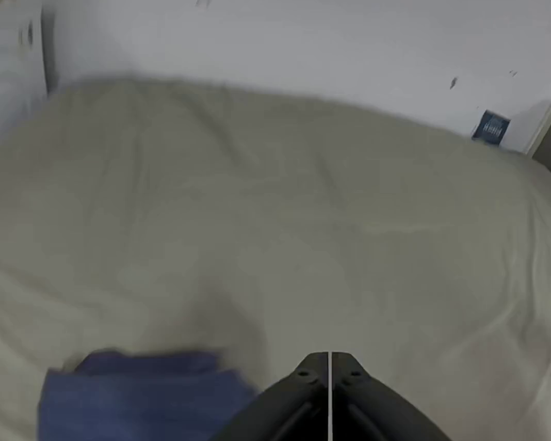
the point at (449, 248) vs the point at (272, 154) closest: The point at (449, 248)
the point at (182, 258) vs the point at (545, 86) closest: The point at (182, 258)
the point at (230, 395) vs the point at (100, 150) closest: The point at (230, 395)
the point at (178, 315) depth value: 37 cm
